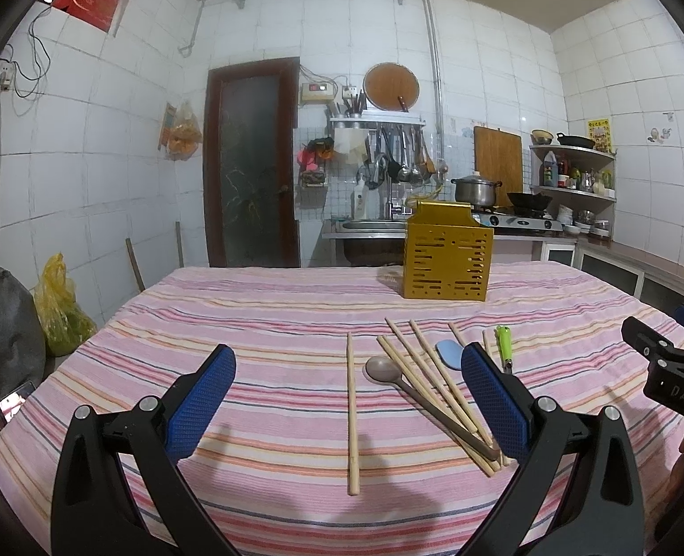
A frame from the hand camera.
point 395,274 depth (from camera) (feet): 1.9
point 261,340 depth (from camera) (feet): 1.1
depth to point 491,166 (feet): 5.3
nearest pick (point 396,67, point 566,382): point 566,382
closer: point 415,160 or point 347,254: point 347,254
